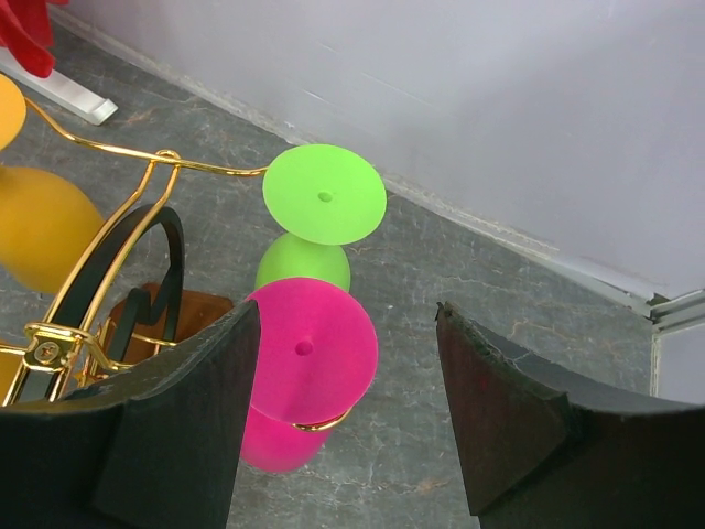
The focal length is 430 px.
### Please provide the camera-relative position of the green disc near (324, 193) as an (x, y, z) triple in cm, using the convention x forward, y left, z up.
(26.5, 1.7, 4.4)

